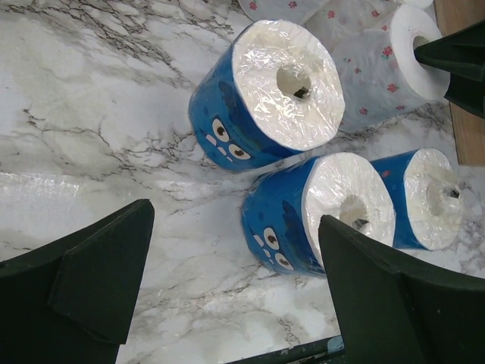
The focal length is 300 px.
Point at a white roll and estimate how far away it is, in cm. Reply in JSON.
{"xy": [386, 83], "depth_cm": 31.0}
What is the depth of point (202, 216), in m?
0.291
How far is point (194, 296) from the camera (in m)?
0.277
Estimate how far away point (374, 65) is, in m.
0.313
